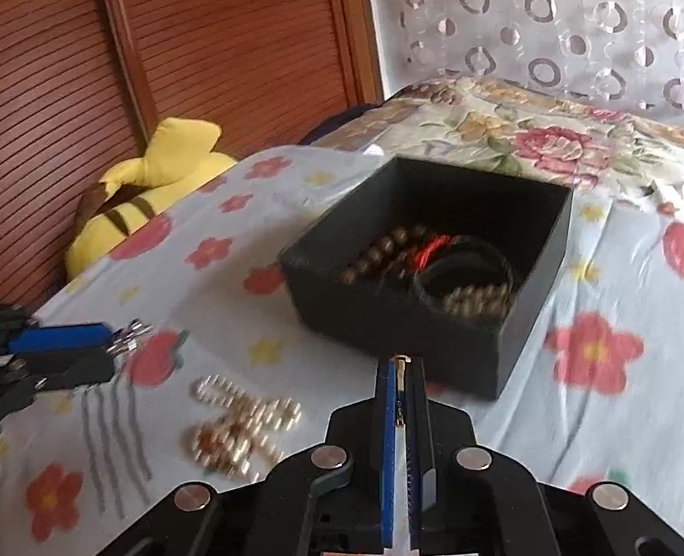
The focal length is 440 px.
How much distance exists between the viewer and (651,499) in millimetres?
135

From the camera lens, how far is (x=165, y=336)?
0.960ft

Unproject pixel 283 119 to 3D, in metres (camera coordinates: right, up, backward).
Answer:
(-0.170, 0.439, -1.156)

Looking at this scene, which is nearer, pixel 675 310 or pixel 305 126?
pixel 675 310

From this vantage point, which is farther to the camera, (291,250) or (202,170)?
(202,170)

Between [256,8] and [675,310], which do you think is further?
[256,8]

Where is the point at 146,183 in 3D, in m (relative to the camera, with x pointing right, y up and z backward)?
(-0.357, 0.164, -0.718)

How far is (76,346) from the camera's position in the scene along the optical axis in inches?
7.50

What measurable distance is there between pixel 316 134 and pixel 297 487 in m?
1.214

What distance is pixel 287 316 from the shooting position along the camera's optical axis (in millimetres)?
282

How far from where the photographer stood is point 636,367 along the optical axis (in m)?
0.188

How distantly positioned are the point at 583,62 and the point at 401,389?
80.90 inches

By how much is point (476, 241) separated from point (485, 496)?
0.673 ft

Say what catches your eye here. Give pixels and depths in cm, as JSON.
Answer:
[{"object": "black box", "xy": [403, 310], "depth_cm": 19.2}]

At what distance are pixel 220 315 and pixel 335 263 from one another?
0.093 m

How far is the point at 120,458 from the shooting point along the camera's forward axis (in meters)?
0.218

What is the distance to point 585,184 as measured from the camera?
802 mm

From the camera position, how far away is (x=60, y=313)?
35.0 centimetres
